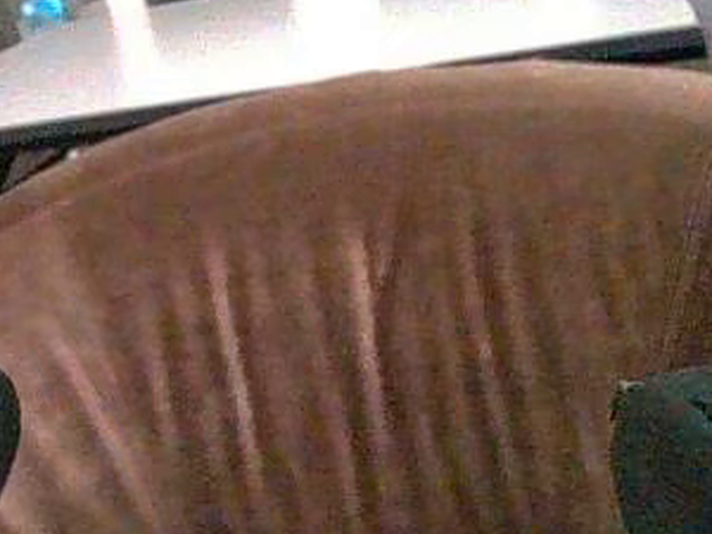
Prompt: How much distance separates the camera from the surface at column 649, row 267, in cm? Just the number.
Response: 63.6

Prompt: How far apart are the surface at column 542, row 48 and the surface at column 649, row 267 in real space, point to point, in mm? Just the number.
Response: 228

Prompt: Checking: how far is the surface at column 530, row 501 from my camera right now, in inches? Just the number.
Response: 26.5

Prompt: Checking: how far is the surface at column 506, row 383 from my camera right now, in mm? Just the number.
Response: 667

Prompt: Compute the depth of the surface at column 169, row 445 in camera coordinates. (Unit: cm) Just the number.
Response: 68.8

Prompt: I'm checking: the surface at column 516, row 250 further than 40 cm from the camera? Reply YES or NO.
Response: YES

